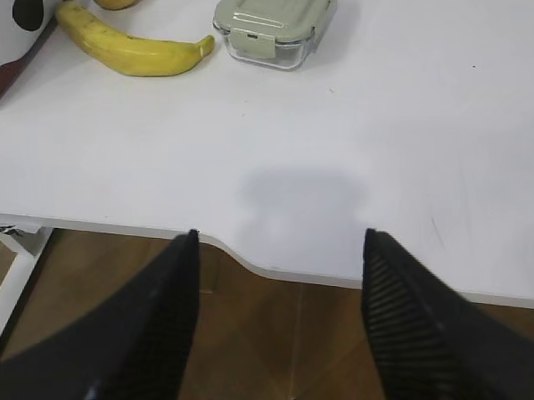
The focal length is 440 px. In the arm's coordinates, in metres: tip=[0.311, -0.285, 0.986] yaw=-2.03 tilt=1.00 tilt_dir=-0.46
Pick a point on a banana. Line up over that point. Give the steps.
Banana: at (130, 49)
Spot straight below the gripper: (278, 375)
Offset right in the image ≈ -0.141 m
Offset up in the image ≈ 0.296 m
Image right, in the arm's axes = (cos(yaw), sin(yaw)) = (cos(-2.03), sin(-2.03)) = (-0.443, -0.896)
Image up, in the arm's axes = (-sin(yaw), cos(yaw)) = (0.896, -0.443)
Move = offset right * image right + offset up * image up = -0.141 * (-0.443, -0.896) + 0.296 * (0.896, -0.443) = (0.328, -0.005) m
Target = tip + move = (0.311, -0.285) + (0.328, -0.005) = (0.639, -0.290) m
Distance to move = sqrt(0.328^2 + (-0.005)^2) = 0.328 m
Already lined up (within 0.02 m)? 0.328 >= 0.02, so no
